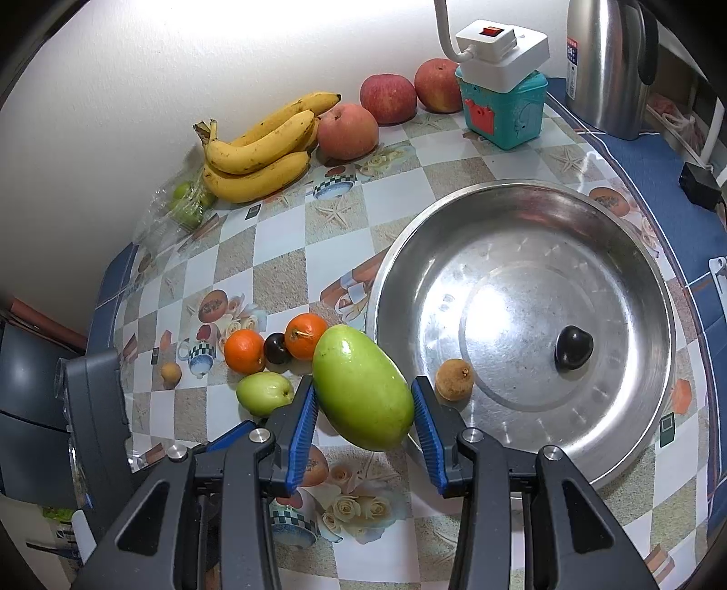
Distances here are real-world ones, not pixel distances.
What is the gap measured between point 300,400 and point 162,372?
0.270 m

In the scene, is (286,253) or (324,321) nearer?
(324,321)

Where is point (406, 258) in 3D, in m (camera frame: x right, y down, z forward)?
(0.033, -0.040, 0.203)

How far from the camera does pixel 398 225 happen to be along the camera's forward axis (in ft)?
0.810

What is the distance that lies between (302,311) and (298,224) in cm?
10.2

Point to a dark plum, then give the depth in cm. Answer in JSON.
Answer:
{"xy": [574, 347], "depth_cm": 14.4}

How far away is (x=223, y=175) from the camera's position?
12.85 inches

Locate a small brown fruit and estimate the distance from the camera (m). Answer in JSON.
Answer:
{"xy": [453, 379], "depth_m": 0.166}

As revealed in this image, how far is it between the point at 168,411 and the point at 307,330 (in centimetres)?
24.0

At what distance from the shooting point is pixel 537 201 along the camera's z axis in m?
0.184

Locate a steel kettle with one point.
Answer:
(605,64)

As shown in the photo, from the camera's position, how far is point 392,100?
271mm

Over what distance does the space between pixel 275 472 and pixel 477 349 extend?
0.538 feet

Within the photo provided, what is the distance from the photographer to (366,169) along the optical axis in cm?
28.8

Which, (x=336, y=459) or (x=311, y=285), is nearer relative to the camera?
(x=336, y=459)

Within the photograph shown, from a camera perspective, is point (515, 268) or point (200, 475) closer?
point (200, 475)

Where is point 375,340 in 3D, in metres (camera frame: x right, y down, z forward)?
(0.008, 0.019, 0.182)

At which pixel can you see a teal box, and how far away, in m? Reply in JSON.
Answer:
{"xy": [505, 109], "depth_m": 0.190}

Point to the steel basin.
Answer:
[636,254]

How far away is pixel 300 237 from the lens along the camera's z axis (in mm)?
280

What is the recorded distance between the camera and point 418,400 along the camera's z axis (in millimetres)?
105

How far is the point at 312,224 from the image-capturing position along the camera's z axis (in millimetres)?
281
